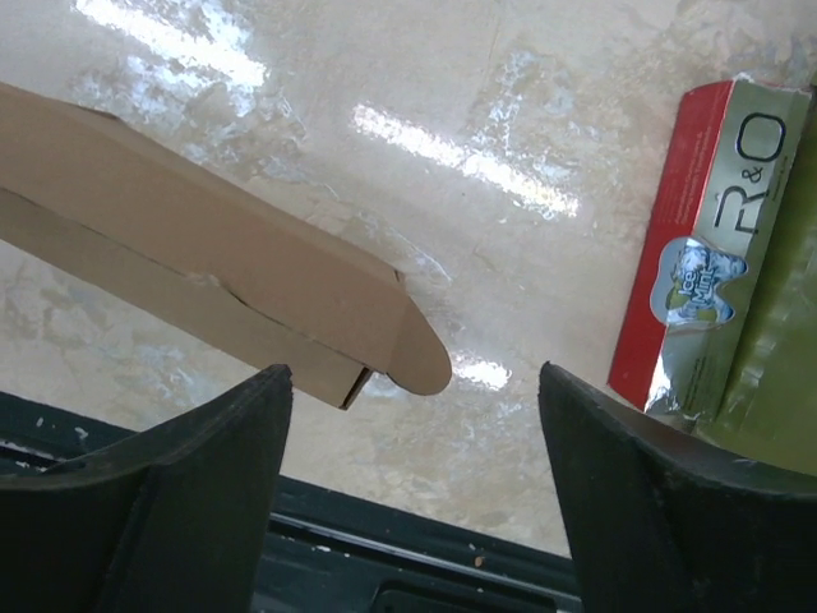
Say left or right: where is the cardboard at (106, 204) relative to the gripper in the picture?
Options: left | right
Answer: left
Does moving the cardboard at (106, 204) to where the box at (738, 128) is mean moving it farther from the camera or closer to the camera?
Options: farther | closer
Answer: farther
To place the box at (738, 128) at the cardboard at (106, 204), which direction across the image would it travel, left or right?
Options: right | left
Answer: left
